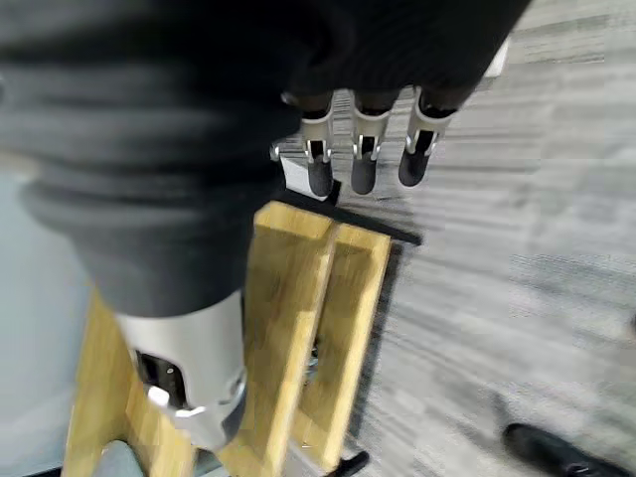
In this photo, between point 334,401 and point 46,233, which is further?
point 334,401

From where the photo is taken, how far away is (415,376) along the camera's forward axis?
2.176 feet

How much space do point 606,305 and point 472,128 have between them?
0.395 m

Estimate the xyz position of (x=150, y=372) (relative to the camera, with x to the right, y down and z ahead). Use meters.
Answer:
(-0.035, 0.027, 0.072)

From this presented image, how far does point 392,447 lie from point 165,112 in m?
0.801

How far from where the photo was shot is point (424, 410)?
0.644 meters

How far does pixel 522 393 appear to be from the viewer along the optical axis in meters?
0.541

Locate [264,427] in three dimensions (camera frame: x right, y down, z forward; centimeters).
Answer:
(-6.6, 29.7, 53.7)

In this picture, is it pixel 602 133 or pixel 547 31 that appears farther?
pixel 547 31

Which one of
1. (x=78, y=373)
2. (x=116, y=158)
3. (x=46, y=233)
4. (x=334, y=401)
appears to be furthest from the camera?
(x=334, y=401)

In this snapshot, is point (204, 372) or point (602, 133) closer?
point (204, 372)

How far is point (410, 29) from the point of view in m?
0.058

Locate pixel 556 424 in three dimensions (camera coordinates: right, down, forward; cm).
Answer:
(41.3, 27.7, 50.4)

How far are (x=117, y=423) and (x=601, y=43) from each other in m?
1.036

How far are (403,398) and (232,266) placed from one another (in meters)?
0.720

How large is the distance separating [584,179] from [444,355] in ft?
1.288

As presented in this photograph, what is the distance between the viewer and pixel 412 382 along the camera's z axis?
0.667 metres

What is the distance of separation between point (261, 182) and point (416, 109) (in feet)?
0.277

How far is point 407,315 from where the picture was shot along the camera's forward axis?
691 millimetres

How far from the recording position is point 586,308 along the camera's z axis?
0.496 meters

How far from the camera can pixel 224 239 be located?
62mm

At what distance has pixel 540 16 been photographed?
57.9cm

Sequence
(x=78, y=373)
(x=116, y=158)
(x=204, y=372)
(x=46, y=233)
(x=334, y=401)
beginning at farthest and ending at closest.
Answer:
1. (x=334, y=401)
2. (x=78, y=373)
3. (x=46, y=233)
4. (x=204, y=372)
5. (x=116, y=158)
